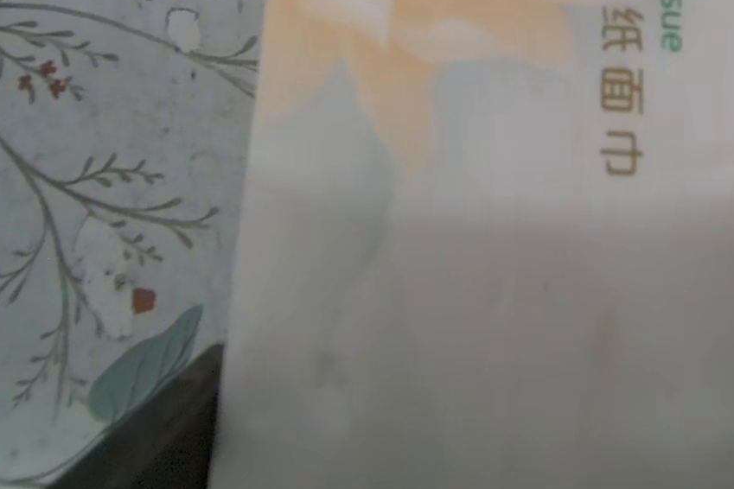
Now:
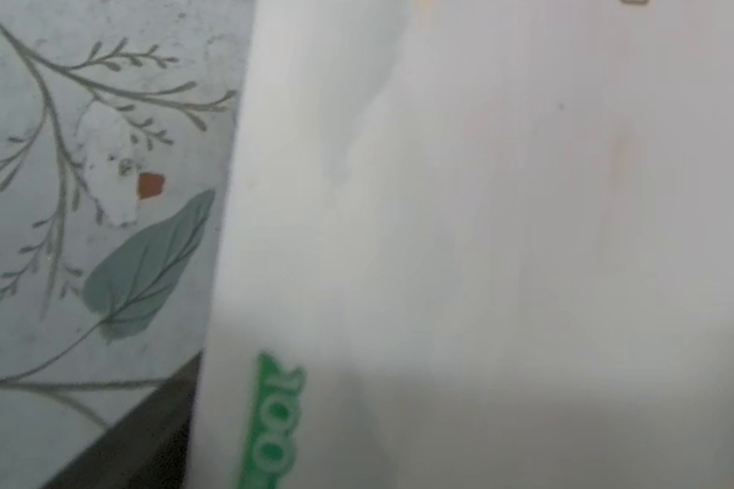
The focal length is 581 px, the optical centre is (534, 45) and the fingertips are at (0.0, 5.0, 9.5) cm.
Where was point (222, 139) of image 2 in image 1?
[208, 260]
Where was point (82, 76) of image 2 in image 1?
[77, 191]
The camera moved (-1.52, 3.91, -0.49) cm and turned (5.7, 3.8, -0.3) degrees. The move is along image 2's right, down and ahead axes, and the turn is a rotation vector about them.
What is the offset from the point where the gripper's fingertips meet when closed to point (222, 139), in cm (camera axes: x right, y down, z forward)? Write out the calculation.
In image 1: (208, 260)
Lens distortion: small
With the camera's turn undone = (208, 260) rotated by (-5.7, -3.8, 0.3) degrees = (138, 337)
Disparity in y = 337 - 139 = 198 px
Pixels from centre = 337 - 45 = 292 px
Depth = (focal length · move down - pixels from centre · move ahead) / disparity = (581 · 3.91 - 292 · (-0.49)) / 198 = (2271.71 - (-143.08)) / 198 = 2414.79 / 198 = 12.2 cm
Right of the camera = (x - centre x) · depth / focal length = (222 - 534) · 12.2 / 581 = -6.6 cm
Down from the camera = (y - centre y) · depth / focal length = (139 - 45) · 12.2 / 581 = 2.0 cm
From the fingertips = (right, down, depth) - fingertips = (-6.6, 2.0, 12.2) - (0.0, 5.0, 9.5) = (-6.6, -3.0, 2.7) cm
Between the fingers? no
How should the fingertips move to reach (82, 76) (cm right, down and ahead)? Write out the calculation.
In image 1: (77, 191)
Lens distortion: small
With the camera's turn undone = (77, 191) rotated by (-5.7, -3.8, 0.3) degrees = (-6, 262)
Disparity in y = 262 - 76 = 186 px
Pixels from centre = 262 - 45 = 217 px
Depth = (focal length · move down - pixels from centre · move ahead) / disparity = (581 · 3.91 - 217 · (-0.49)) / 186 = (2271.71 - (-106.33)) / 186 = 2378.04 / 186 = 12.8 cm
Right of the camera = (x - centre x) · depth / focal length = (82 - 534) · 12.8 / 581 = -10.0 cm
Down from the camera = (y - centre y) · depth / focal length = (76 - 45) · 12.8 / 581 = 0.7 cm
From the fingertips = (right, down, depth) - fingertips = (-10.0, 0.7, 12.8) - (0.0, 5.0, 9.5) = (-10.0, -4.3, 3.3) cm
Between the fingers? no
